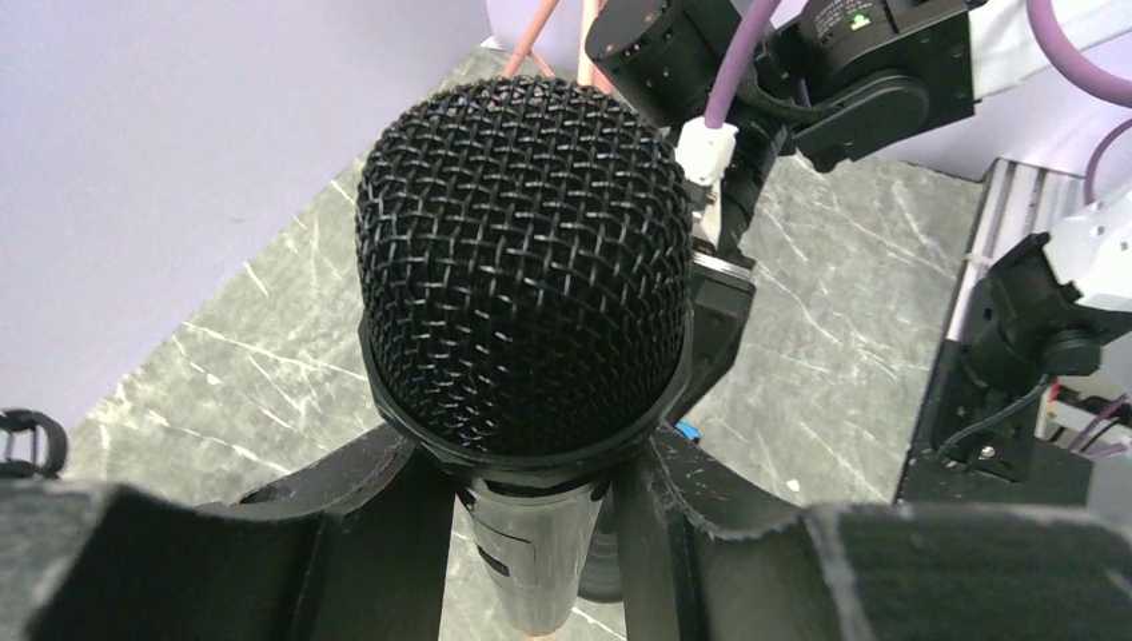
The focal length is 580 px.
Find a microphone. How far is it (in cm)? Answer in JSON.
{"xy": [525, 217], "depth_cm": 6.6}
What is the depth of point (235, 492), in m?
0.519
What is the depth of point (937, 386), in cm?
51.1
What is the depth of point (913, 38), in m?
0.236
